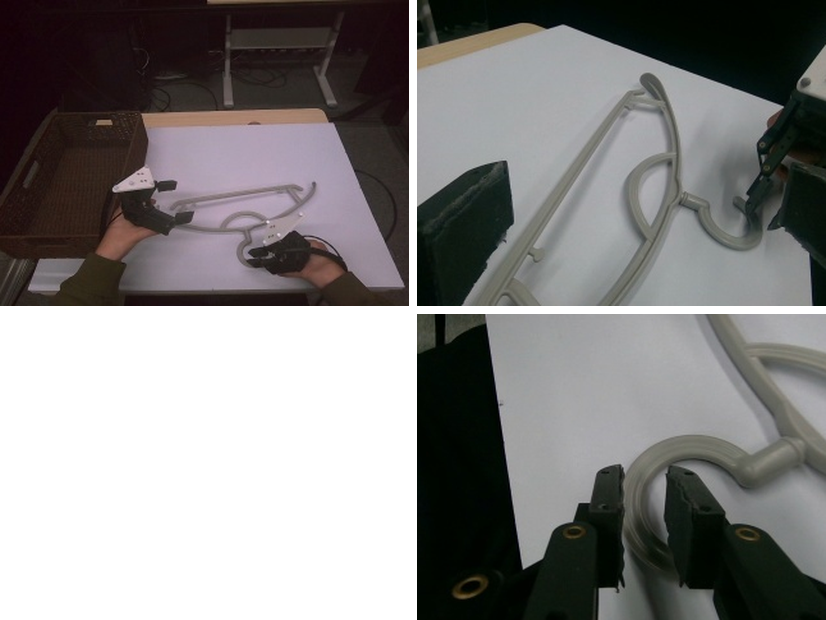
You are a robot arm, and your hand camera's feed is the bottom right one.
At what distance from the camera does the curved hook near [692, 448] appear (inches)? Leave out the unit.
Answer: 4.7
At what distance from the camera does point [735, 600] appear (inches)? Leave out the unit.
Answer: 2.5
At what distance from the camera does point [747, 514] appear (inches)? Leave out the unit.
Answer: 4.5
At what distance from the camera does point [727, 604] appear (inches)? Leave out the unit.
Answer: 2.6
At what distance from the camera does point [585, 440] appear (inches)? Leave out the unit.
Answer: 6.1
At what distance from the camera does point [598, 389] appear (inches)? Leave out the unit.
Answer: 6.5
